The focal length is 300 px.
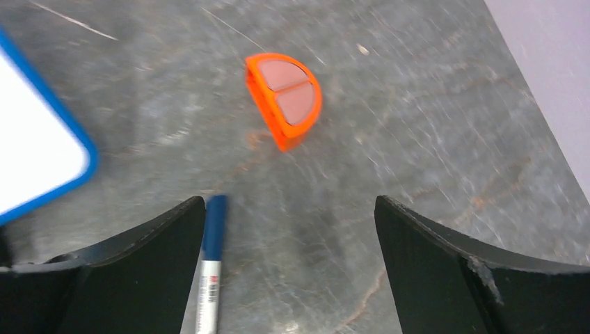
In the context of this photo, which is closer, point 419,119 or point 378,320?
point 378,320

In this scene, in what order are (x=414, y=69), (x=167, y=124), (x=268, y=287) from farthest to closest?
(x=414, y=69)
(x=167, y=124)
(x=268, y=287)

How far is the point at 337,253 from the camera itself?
207 millimetres

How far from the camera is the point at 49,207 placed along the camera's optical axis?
18.9 cm

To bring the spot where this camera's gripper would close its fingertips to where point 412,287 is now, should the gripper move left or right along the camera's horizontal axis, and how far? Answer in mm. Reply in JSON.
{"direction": "right", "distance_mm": 43}

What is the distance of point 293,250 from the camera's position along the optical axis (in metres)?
0.204

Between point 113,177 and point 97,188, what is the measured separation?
0.012 metres

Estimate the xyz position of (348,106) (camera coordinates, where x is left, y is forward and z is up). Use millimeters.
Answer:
(-44, 241, 49)

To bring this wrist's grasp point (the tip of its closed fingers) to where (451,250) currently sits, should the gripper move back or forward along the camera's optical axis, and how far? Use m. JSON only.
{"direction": "back", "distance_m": 0.067}

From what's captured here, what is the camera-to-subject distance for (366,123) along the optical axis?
23.9cm

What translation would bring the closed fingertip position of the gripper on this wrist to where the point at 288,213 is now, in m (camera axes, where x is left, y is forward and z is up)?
(0.003, 0.060, -0.015)

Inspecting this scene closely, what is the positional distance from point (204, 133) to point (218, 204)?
0.183 ft

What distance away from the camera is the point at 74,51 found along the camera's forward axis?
0.221m

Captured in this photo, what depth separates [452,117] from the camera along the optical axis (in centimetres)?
25.4

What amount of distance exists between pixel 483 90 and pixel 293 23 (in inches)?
7.10

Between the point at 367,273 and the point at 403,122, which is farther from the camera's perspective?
the point at 403,122

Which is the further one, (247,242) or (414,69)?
(414,69)

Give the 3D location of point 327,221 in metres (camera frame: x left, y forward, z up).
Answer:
(-0.024, 0.212, -0.038)

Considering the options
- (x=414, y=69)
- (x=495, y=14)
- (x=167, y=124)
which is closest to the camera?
(x=167, y=124)

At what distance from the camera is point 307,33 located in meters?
0.256

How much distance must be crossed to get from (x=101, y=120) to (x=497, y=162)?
309 mm

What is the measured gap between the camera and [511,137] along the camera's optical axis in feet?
0.844

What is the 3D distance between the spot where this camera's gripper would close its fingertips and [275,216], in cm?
6.2

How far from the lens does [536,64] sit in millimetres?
281

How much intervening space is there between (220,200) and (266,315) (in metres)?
0.079

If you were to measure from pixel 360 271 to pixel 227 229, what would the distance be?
9.5cm

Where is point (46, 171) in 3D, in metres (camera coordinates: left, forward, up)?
(0.137, 0.165, -0.002)
